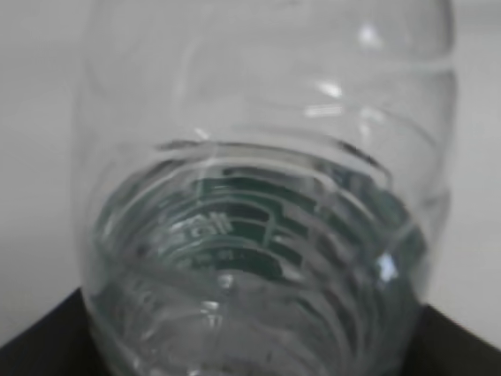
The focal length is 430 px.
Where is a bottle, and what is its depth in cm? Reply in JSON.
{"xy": [267, 96], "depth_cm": 29.5}
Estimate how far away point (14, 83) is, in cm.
33.7
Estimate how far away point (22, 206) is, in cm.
23.2
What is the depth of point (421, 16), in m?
0.36
